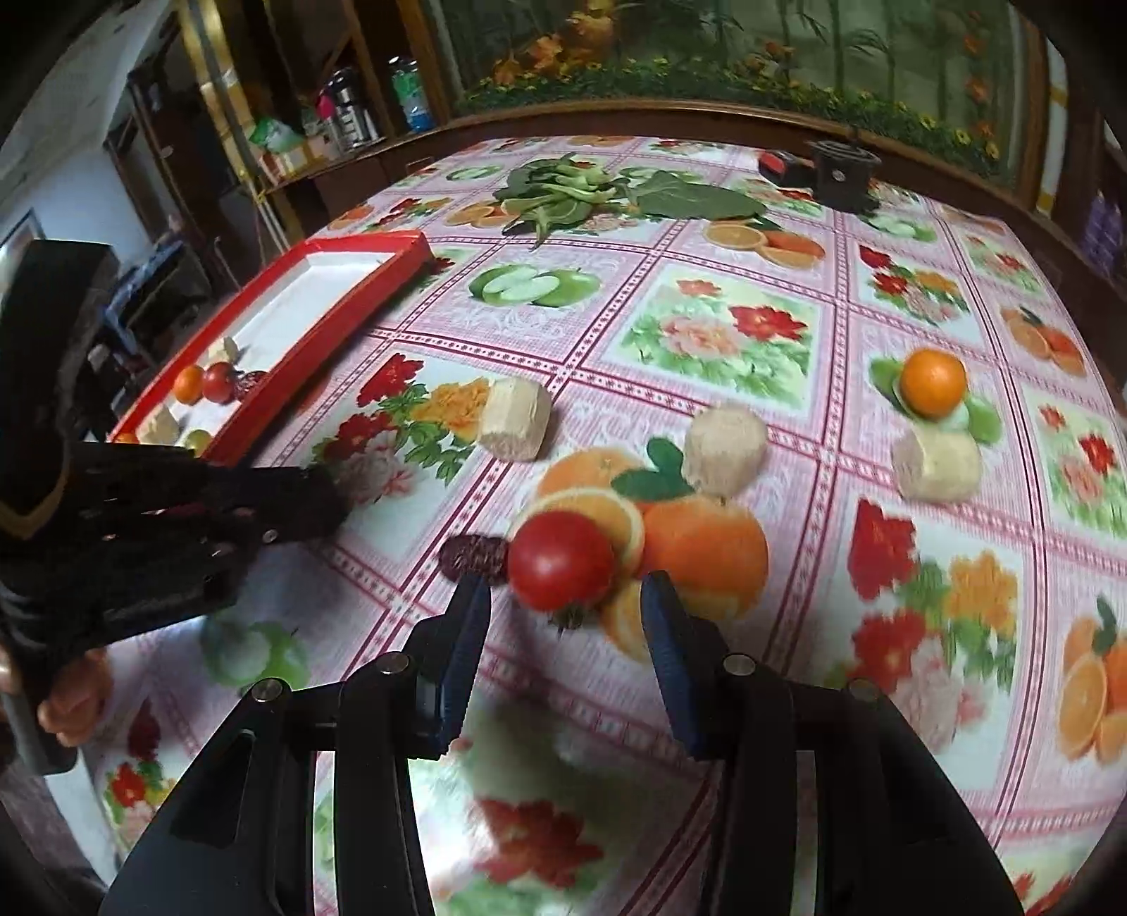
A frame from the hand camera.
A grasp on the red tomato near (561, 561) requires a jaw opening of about 1.2 in.
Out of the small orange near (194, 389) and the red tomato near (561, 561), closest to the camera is the red tomato.
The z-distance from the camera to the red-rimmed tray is 12.0 in.
